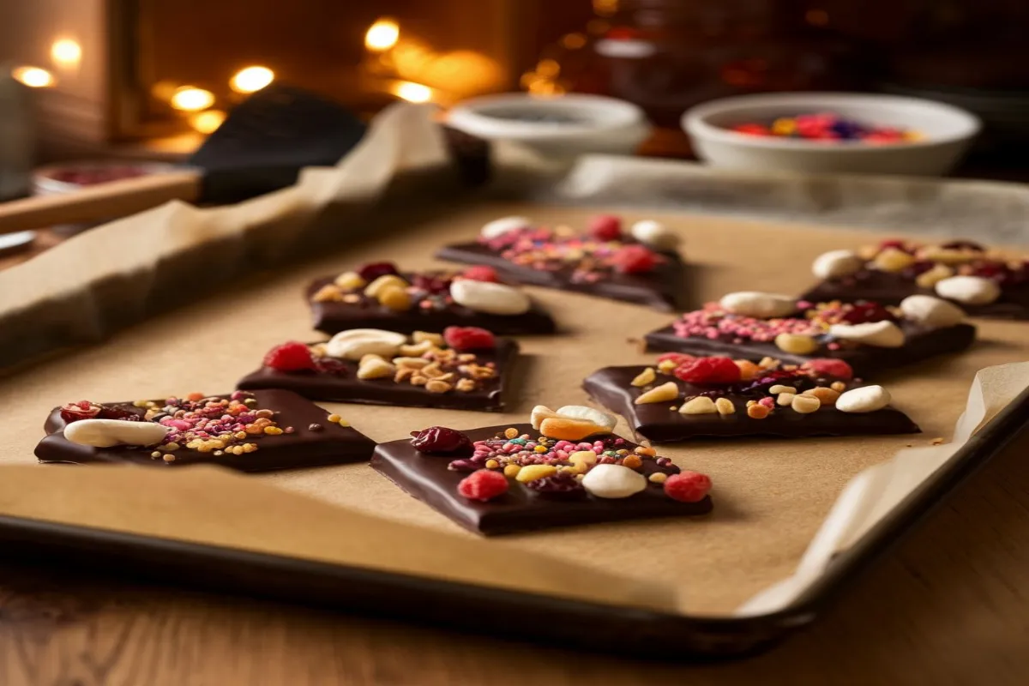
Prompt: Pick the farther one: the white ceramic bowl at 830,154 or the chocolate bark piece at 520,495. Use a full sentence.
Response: In this photo, of the white ceramic bowl at 830,154 and the chocolate bark piece at 520,495, the more distant one is the white ceramic bowl.

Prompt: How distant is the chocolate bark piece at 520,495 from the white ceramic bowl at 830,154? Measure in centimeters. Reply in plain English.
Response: Straight-line distance, the white ceramic bowl at 830,154 to the chocolate bark piece at 520,495: 35.5 centimetres.

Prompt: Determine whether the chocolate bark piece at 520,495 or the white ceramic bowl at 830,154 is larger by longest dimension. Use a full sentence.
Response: The larger object between the chocolate bark piece at 520,495 and the white ceramic bowl at 830,154 turns out to be the white ceramic bowl.

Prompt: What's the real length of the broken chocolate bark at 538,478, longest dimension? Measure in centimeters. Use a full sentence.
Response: The object referred to as the broken chocolate bark at 538,478 is roughly 9.1 centimetres long.

